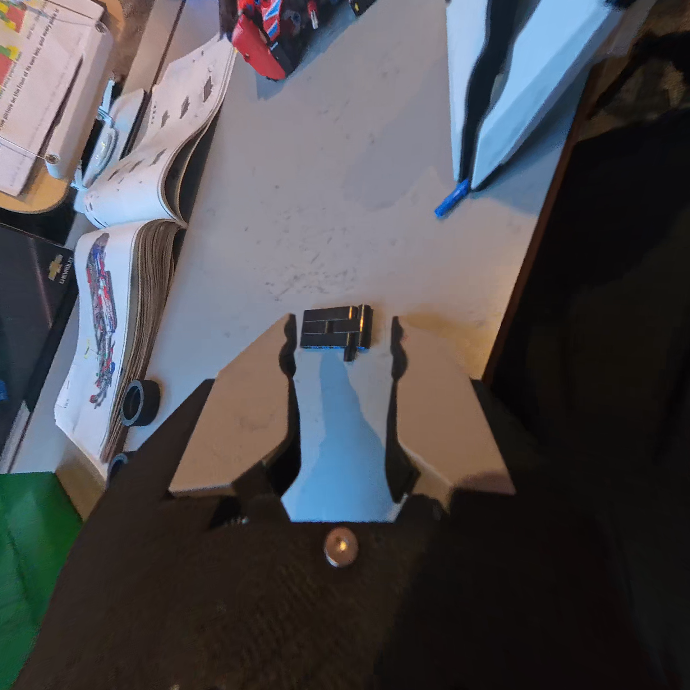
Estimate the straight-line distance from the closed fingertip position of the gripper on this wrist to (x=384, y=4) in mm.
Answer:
242

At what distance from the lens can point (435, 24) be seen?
0.182 metres

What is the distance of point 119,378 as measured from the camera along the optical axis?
27.7 centimetres

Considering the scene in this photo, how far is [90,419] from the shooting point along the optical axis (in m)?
0.302

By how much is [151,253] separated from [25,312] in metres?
0.362

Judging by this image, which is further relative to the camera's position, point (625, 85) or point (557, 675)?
point (625, 85)

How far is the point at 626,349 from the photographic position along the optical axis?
17.0 cm

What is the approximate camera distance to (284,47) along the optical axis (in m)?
0.241

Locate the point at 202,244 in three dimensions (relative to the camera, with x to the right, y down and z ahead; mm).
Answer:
(-139, -97, 282)

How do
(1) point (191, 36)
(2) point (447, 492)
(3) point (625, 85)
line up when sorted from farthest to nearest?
(3) point (625, 85)
(1) point (191, 36)
(2) point (447, 492)

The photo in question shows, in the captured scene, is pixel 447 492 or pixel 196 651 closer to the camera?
pixel 196 651

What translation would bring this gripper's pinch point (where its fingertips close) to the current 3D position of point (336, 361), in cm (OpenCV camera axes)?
(-0.5, 2.5, 2.1)

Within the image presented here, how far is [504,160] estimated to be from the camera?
13.0cm

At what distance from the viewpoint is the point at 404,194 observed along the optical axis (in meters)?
0.170

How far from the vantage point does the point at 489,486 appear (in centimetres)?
6.3

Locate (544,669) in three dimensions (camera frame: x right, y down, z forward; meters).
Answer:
(0.026, 0.043, 0.038)

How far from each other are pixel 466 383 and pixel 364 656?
0.228 feet

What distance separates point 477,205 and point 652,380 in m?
0.137

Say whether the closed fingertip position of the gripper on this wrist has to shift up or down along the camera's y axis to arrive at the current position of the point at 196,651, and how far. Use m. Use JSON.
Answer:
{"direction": "down", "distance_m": 0.057}

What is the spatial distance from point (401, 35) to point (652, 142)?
0.179 m

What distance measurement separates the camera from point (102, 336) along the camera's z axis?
1.064ft

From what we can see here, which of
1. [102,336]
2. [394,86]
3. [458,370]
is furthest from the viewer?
[102,336]

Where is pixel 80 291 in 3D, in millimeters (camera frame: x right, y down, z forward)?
(-346, -70, 378)

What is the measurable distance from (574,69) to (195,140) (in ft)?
1.094

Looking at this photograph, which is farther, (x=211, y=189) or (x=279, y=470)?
(x=211, y=189)

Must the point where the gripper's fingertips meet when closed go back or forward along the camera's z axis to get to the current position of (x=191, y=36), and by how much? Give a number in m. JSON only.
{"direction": "forward", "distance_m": 0.261}

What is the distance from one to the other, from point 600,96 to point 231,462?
111.0cm
